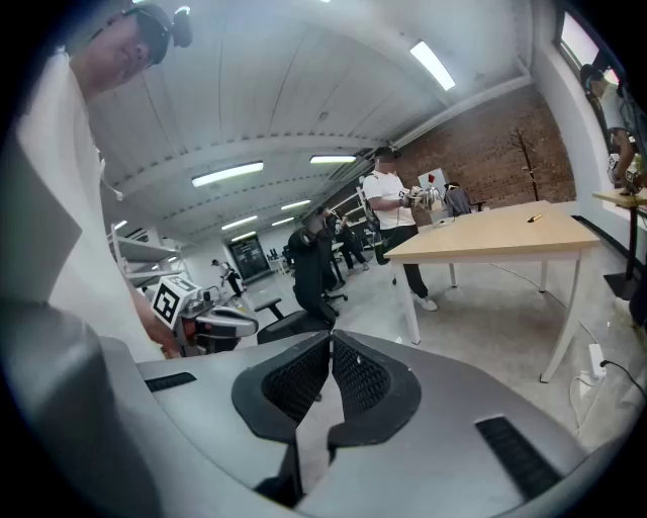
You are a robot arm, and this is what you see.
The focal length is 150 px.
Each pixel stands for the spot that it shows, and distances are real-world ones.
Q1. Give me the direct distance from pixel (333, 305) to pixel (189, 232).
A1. 495 cm

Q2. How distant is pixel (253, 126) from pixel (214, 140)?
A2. 54 cm

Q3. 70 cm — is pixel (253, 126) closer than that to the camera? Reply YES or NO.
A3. NO

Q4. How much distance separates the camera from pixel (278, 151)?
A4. 223 cm

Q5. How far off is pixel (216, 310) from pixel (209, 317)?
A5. 3 cm

